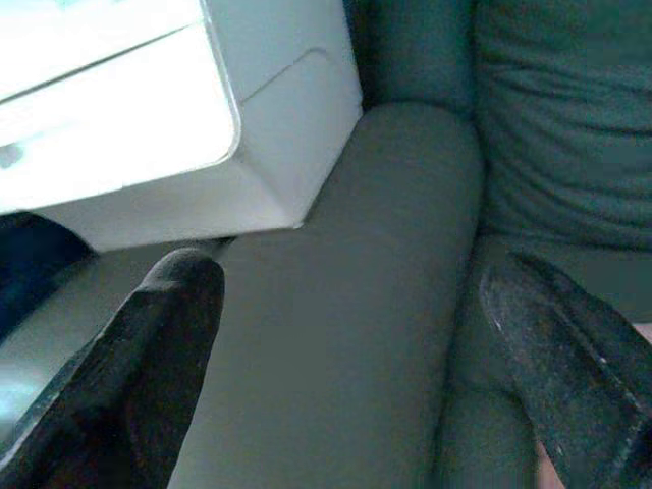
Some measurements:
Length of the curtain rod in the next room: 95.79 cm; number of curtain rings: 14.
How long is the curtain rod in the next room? 95.79 cm
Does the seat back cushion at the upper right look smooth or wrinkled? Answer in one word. Wrinkled
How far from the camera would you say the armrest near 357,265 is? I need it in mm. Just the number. 362
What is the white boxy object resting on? It is resting on the arm of a sofa.
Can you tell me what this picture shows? Two dark gripper fingers reach toward a dark greenish-grey sofa, with a white boxy object resting at the upper left.
